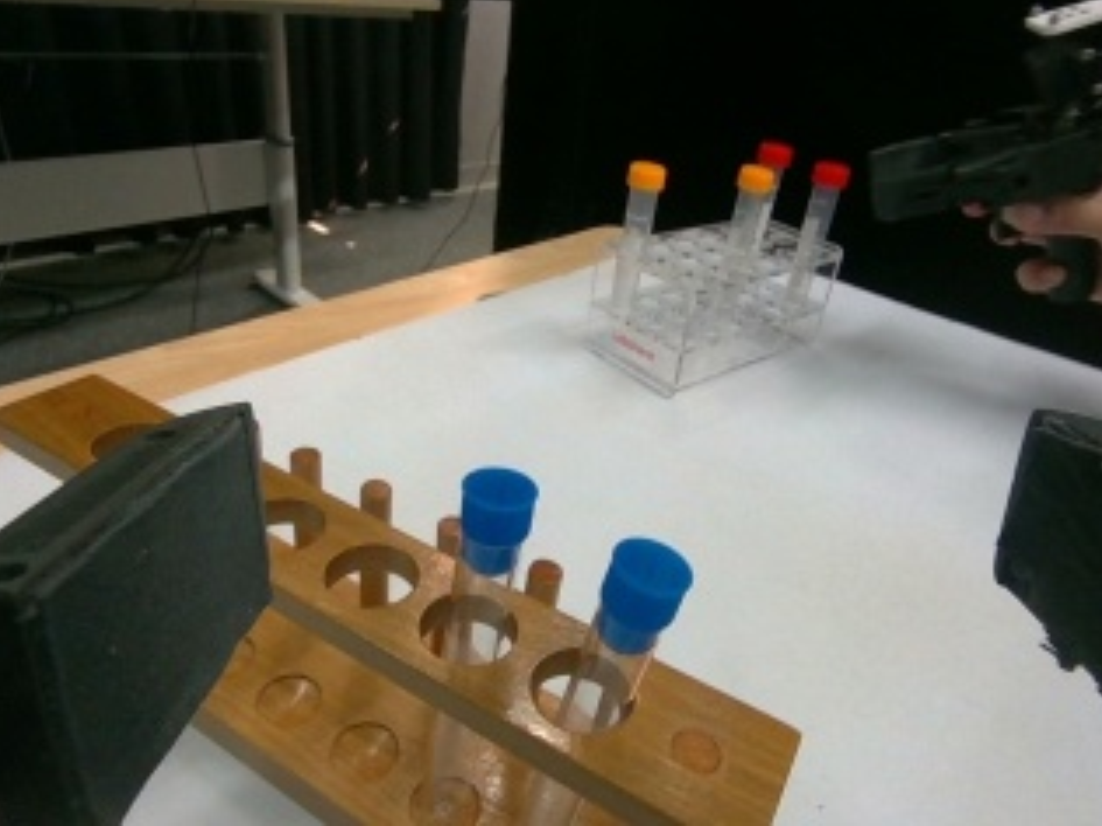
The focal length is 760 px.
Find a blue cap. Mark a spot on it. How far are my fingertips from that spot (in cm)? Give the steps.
Where the fingertips would meet: pixel (624, 457), depth ≈ 11.4 cm
Blue cap: pixel (648, 575), depth ≈ 14.8 cm
Ahead = object depth − fingertip depth = 14.8 − 11.4 = 3.4 cm
Right of the fingertips ≈ 0.8 cm
Down from the fingertips ≈ 2.5 cm
Total distance = √(ahead² + right² + down²) = √(3.4² + 0.8² + 2.5²) = 4.3 cm
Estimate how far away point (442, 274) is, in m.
0.636
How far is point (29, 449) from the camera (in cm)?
21.9
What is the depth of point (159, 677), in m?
0.068
